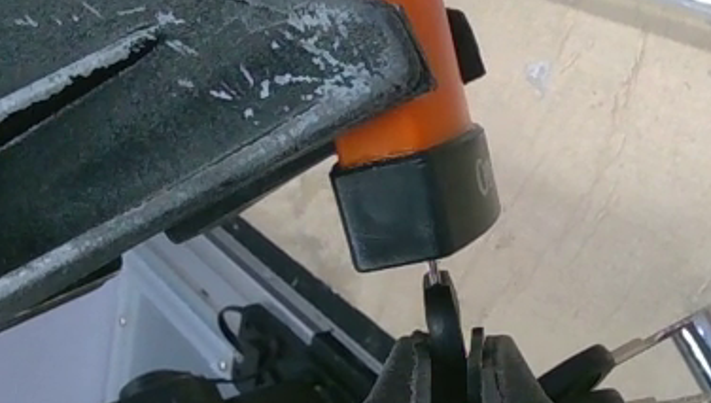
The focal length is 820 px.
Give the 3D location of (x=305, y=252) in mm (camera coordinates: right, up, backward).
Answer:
(-31, -34, -555)

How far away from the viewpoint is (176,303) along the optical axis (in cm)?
68.1

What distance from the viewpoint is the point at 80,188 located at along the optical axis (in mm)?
124

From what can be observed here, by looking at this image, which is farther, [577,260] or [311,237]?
[311,237]

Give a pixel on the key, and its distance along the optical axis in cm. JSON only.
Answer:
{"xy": [441, 309], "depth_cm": 13.6}

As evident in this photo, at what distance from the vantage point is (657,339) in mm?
350

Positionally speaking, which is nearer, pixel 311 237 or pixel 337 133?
pixel 337 133

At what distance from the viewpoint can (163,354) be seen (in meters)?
0.721

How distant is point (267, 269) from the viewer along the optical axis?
592mm

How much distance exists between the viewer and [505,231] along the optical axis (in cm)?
41.6

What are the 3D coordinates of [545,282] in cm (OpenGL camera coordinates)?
(9.4, -4.0, -40.0)

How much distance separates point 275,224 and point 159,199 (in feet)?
1.525

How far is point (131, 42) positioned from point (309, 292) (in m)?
0.448

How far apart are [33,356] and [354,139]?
0.700m

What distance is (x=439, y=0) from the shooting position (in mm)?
123

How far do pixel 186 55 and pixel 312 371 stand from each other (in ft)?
1.442

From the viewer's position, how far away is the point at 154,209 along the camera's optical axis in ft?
0.378
